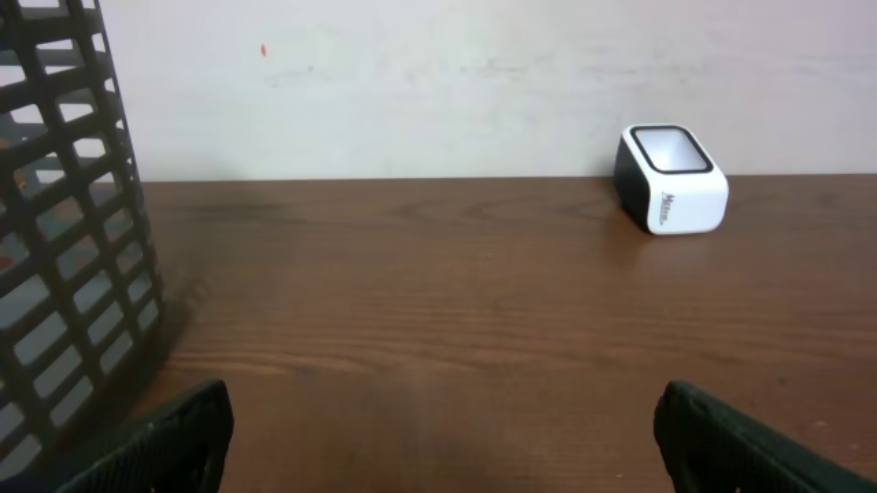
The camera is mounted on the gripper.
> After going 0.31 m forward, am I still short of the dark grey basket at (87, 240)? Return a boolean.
false
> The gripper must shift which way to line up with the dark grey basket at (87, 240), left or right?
left
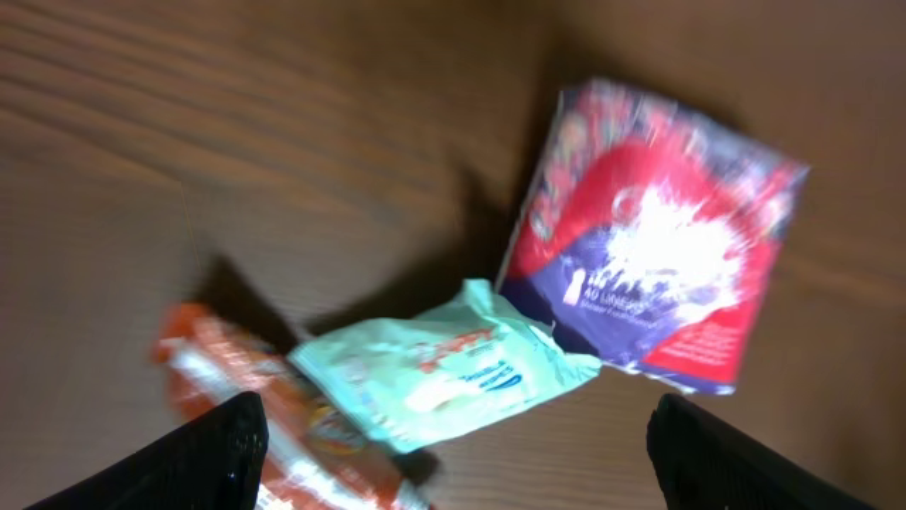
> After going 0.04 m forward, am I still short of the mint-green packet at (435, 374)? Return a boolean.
true
